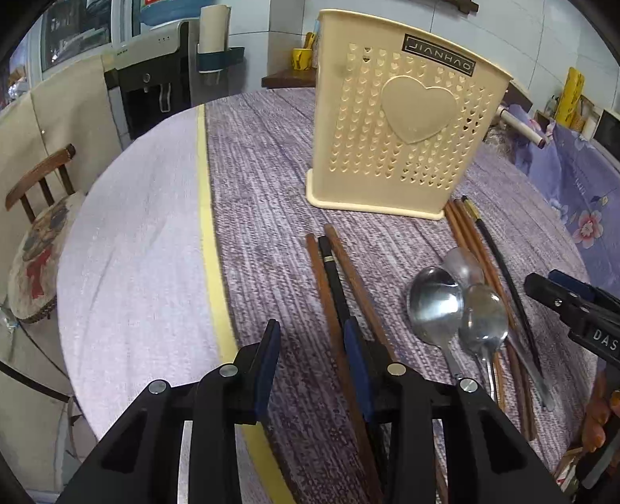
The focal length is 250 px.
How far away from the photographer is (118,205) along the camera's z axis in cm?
18.8

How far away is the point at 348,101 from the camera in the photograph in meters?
0.130

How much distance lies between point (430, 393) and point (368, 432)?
59 mm

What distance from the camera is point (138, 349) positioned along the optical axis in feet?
0.358

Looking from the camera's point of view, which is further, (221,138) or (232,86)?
(232,86)

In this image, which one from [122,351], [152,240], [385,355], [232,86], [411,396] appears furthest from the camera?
[232,86]

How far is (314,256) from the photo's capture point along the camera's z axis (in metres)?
0.164

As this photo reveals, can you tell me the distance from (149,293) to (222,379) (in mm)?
103

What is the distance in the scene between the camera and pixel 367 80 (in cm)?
11.8

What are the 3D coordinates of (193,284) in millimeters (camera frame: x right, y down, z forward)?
(-75, 20, 142)

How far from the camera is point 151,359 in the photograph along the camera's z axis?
107 millimetres

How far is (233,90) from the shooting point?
757 millimetres

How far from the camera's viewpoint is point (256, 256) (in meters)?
0.161

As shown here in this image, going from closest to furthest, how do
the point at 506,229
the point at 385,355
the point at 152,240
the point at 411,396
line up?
the point at 411,396, the point at 385,355, the point at 152,240, the point at 506,229

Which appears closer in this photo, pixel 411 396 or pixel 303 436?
pixel 411 396

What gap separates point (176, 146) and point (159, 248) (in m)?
0.182

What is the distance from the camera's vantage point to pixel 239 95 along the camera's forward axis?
0.442 m

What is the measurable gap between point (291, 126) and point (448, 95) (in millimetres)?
245

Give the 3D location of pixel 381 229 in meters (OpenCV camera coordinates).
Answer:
(0.057, -0.018, 0.189)

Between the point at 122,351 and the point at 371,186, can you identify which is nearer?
the point at 122,351

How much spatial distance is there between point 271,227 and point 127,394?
0.502 ft

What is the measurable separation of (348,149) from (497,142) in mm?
817

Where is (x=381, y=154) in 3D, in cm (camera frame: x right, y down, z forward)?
(5.2, -7.1, 16.3)
